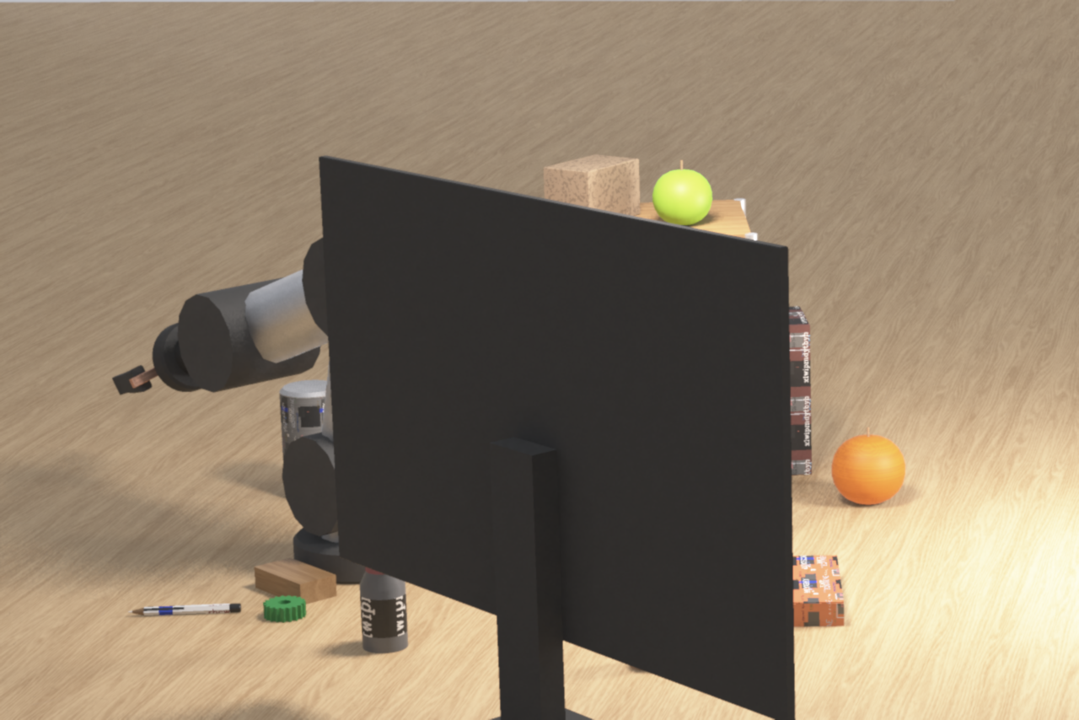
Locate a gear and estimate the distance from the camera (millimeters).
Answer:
(284, 609), 2908 millimeters

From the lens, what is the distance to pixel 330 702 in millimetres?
2689

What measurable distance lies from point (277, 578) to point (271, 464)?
49.2 cm

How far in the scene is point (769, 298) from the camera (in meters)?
2.194

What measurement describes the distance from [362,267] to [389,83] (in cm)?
379.4

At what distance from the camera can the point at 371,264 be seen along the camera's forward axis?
101.87 inches

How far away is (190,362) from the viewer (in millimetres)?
3102

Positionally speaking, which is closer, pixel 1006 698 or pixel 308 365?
pixel 1006 698

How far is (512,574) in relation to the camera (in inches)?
96.77

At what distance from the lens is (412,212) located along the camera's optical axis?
252.7 centimetres

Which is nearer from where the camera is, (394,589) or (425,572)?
(425,572)

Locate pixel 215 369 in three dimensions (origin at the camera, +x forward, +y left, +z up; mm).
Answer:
(3067, 326, -10)

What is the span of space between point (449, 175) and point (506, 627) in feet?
9.293

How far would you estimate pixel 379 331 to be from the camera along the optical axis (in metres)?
2.595

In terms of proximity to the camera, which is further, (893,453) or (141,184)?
(141,184)

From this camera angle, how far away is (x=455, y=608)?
115.58 inches

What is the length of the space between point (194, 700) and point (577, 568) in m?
0.457

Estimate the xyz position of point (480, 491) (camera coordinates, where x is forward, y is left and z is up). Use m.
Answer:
(2.519, 0.048, -0.109)

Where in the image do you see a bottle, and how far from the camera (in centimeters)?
(383,613), 280.4 centimeters
